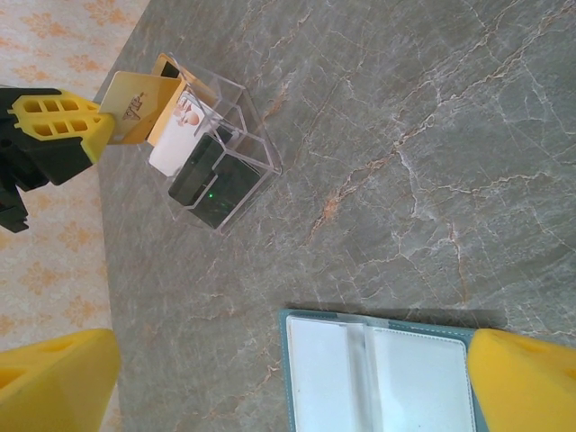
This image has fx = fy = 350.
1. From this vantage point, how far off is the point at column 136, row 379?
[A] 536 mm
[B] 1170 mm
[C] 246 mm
A
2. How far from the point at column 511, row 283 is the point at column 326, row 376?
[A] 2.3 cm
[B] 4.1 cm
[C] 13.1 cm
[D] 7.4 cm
C
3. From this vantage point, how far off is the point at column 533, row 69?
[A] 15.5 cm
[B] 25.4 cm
A
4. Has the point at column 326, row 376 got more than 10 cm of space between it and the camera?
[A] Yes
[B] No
A
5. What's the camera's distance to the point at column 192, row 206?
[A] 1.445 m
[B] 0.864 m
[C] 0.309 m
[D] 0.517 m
C
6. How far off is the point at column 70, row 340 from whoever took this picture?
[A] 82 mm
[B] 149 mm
A
